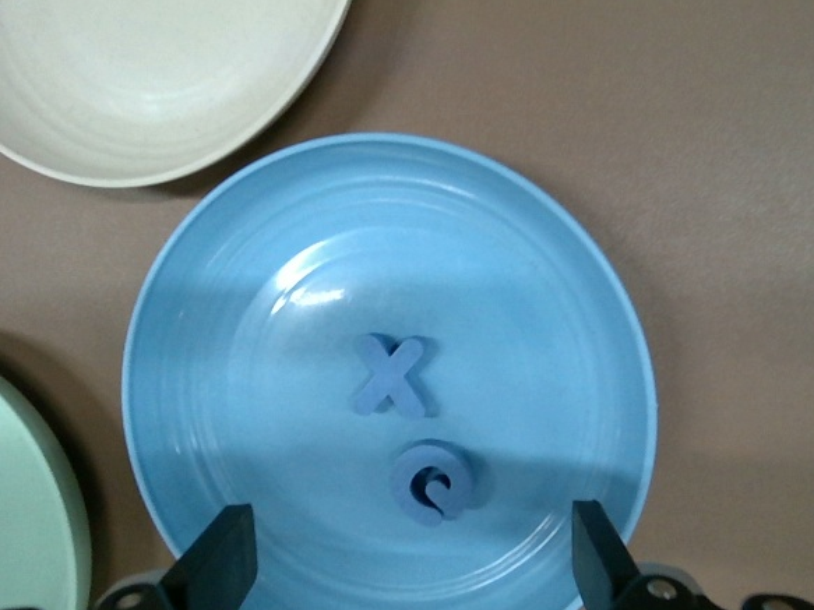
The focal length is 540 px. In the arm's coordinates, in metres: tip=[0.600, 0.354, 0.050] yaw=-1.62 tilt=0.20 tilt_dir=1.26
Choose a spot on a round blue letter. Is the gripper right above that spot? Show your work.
Round blue letter: at (436, 483)
Spot straight below the gripper: (441, 465)
Gap right in the image ≈ -0.003 m
Gap up in the image ≈ -0.008 m
Image right, in the arm's axes = (cos(yaw), sin(yaw)) = (cos(-1.62), sin(-1.62)) = (-0.049, -0.999)
Image up, in the arm's axes = (-sin(yaw), cos(yaw)) = (0.999, -0.049)
Move = gap right × image right + gap up × image up = -0.003 × (-0.049, -0.999) + (-0.008) × (0.999, -0.049) = (-0.008, 0.003) m
Goal = tip + move = (0.600, 0.354) + (-0.008, 0.003) = (0.592, 0.357) m
Distance to move = √((-0.008)² + 0.003²) = 0.009 m
Lined up (within 0.02 m)? 0.009 < 0.02, so yes
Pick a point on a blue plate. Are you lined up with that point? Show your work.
Blue plate: at (211, 397)
Spot straight below the gripper: (441, 465)
Gap right in the image ≈ -0.094 m
Gap up in the image ≈ 0.023 m
Image right, in the arm's axes = (cos(yaw), sin(yaw)) = (cos(-1.62), sin(-1.62)) = (-0.049, -0.999)
Image up, in the arm's axes = (-sin(yaw), cos(yaw)) = (0.999, -0.049)
Move = gap right × image right + gap up × image up = -0.094 × (-0.049, -0.999) + 0.023 × (0.999, -0.049) = (0.028, 0.093) m
Goal = tip + move = (0.600, 0.354) + (0.028, 0.093) = (0.628, 0.447) m
Distance to move = √(0.028² + 0.093²) = 0.097 m
Lined up (within 0.02 m)? 0.097 ≥ 0.02, so no
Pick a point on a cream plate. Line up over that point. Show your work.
Cream plate: at (155, 60)
Spot straight below the gripper: (441, 465)
Gap right in the image ≈ -0.116 m
Gap up in the image ≈ 0.159 m
Image right, in the arm's axes = (cos(yaw), sin(yaw)) = (cos(-1.62), sin(-1.62)) = (-0.049, -0.999)
Image up, in the arm's axes = (-sin(yaw), cos(yaw)) = (0.999, -0.049)
Move = gap right × image right + gap up × image up = -0.116 × (-0.049, -0.999) + 0.159 × (0.999, -0.049) = (0.165, 0.108) m
Goal = tip + move = (0.600, 0.354) + (0.165, 0.108) = (0.765, 0.462) m
Distance to move = √(0.165² + 0.108²) = 0.197 m
Lined up before the move (within 0.02 m)? 0.197 ≥ 0.02, so no
